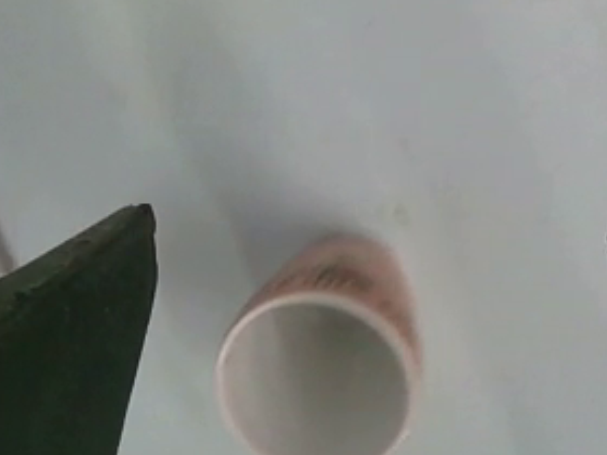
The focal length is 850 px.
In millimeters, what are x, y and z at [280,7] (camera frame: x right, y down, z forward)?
(-9, -89, 338)

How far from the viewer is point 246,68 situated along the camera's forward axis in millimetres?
349

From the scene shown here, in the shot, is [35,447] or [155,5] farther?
[155,5]

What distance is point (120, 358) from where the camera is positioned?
5.41 inches

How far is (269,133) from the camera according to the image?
0.356m

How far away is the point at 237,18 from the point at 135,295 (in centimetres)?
22.1

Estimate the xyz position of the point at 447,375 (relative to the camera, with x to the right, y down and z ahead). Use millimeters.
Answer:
(63, 64, 376)

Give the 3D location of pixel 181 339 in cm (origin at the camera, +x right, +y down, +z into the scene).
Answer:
(-5.3, 4.8, 39.3)

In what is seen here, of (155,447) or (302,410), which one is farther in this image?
(155,447)

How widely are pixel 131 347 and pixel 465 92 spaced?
22.6cm

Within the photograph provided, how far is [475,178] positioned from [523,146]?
0.94 inches

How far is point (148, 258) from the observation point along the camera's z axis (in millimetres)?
152

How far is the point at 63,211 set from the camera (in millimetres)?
384

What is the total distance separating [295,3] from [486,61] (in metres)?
0.080

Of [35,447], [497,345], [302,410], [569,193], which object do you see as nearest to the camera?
[35,447]

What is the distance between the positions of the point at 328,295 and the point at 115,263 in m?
0.150

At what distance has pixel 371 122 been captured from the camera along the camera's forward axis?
0.346 m

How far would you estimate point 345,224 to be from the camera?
362mm

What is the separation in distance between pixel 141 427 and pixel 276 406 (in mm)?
123

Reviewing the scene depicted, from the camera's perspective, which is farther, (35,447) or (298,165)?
(298,165)

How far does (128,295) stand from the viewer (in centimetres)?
14.1

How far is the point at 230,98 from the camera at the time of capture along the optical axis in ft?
1.162

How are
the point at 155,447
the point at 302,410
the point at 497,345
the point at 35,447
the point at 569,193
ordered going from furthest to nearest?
the point at 155,447, the point at 497,345, the point at 569,193, the point at 302,410, the point at 35,447
